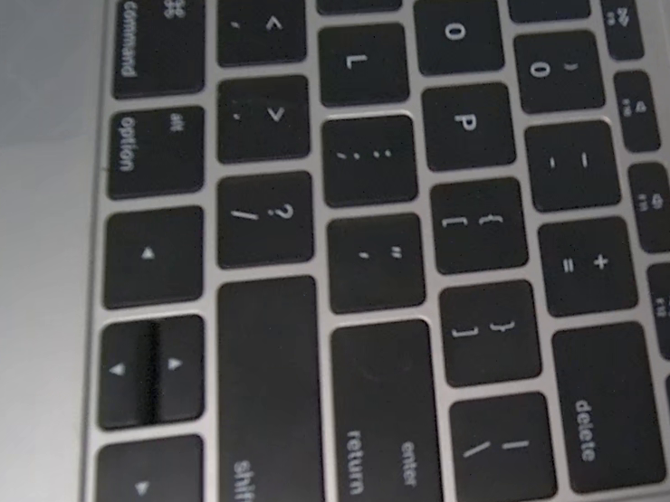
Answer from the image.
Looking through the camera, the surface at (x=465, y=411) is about 3.9 inches away.
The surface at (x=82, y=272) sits 5.0 inches from the camera.
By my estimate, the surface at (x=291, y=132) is 4.8 inches from the camera.
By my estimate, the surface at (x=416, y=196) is 4.4 inches from the camera.
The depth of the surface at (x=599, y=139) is 4.3 inches.
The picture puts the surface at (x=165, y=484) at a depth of 4.3 inches.
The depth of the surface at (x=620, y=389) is 3.7 inches.
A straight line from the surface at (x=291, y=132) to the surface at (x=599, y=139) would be 2.2 inches long.
